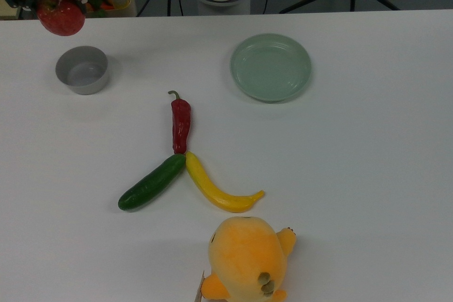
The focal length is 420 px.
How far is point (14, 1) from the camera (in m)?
0.708
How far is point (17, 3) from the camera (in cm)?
72.1
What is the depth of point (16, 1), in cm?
71.6
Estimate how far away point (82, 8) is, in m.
0.759
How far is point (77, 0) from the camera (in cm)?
73.7
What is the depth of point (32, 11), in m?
0.743
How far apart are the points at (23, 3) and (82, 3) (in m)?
0.095
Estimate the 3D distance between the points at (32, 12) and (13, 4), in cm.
3.4
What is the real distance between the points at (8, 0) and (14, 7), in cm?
1.7
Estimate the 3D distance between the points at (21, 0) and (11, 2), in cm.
1.8
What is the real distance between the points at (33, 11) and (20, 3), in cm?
2.5
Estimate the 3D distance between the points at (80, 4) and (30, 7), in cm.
8.3
